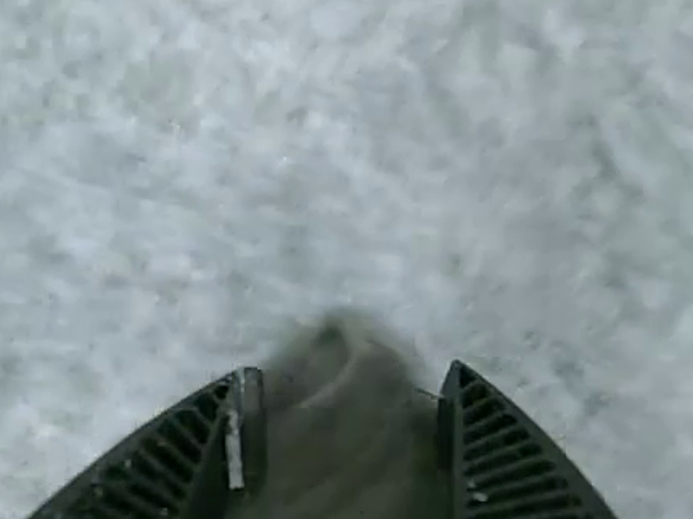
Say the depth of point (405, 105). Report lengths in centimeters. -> Point (405, 105) sits about 13.4 centimeters away.
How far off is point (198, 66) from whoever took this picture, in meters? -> About 0.125 meters from the camera.
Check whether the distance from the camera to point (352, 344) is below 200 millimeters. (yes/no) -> Yes.
